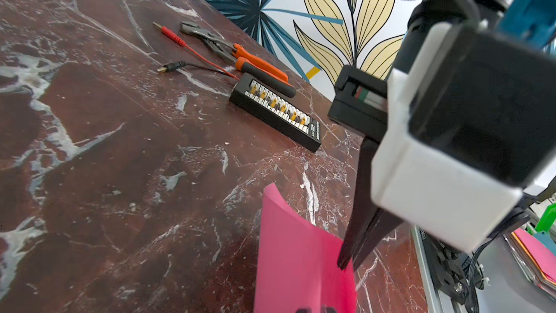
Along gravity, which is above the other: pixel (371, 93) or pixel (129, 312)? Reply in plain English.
The one that's higher is pixel (371, 93).

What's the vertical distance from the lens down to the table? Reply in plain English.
The camera is 18.2 cm above the table.

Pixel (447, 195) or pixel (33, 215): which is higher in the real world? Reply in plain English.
Of pixel (447, 195) and pixel (33, 215), pixel (447, 195) is higher.

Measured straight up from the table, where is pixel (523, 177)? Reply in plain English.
Relative to the table, the height of pixel (523, 177) is 17.7 cm.

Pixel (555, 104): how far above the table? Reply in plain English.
Measured up from the table, pixel (555, 104) is at 19.0 cm.

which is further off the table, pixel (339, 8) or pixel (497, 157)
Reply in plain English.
The one that's higher is pixel (497, 157).

